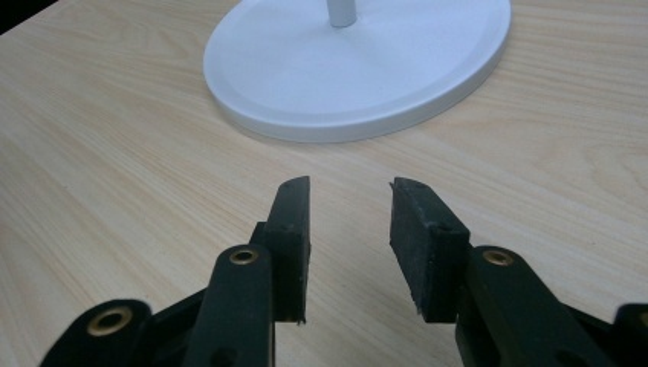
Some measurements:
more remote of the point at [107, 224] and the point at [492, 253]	point at [107, 224]
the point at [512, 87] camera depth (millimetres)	179
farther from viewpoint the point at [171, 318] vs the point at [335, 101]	point at [335, 101]
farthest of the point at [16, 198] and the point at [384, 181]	point at [16, 198]
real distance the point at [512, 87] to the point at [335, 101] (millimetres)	96
